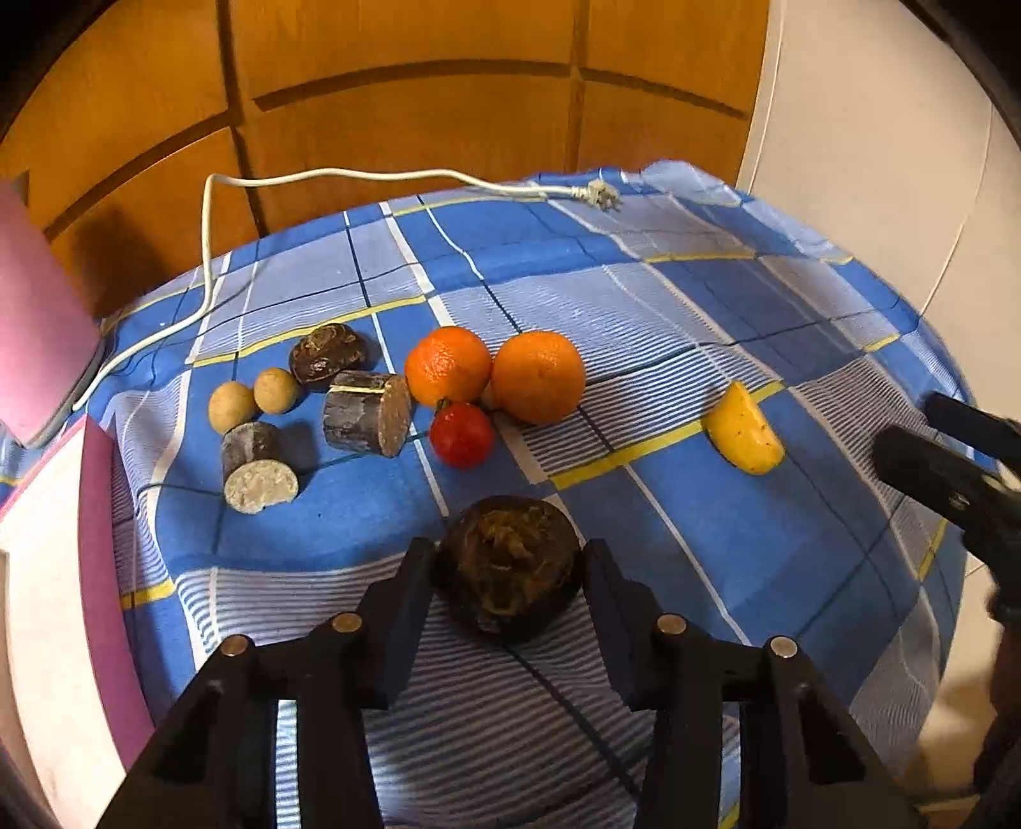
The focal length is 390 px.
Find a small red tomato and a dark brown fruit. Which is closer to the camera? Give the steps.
Small red tomato: pixel (459, 432), depth ≈ 15.2 cm
Dark brown fruit: pixel (510, 567), depth ≈ 10.7 cm
Compare the depths: 10.7 < 15.2
Answer: dark brown fruit
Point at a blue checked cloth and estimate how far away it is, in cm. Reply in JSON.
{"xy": [639, 307], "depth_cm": 24.4}
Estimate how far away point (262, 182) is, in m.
0.237
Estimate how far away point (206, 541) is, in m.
0.115
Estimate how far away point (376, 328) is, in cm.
22.2
